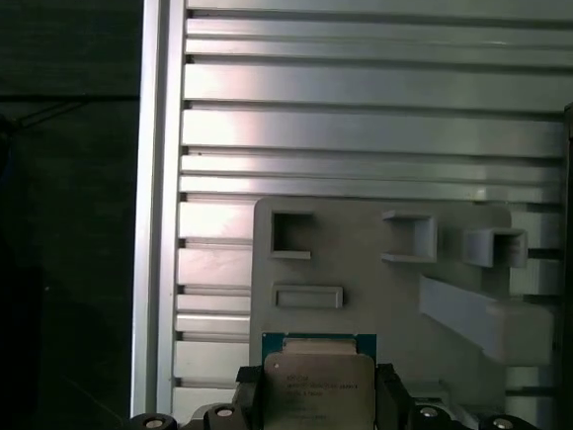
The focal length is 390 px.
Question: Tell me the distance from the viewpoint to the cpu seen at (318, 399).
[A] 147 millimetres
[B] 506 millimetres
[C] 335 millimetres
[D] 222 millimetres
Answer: [A]

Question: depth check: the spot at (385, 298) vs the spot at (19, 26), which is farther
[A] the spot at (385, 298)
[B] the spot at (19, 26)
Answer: [B]

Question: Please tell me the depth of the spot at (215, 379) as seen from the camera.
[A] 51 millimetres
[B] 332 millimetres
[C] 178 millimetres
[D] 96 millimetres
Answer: [B]

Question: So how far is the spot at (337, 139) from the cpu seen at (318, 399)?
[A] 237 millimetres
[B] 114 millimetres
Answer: [A]

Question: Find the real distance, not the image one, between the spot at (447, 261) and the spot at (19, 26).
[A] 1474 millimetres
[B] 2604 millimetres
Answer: [A]

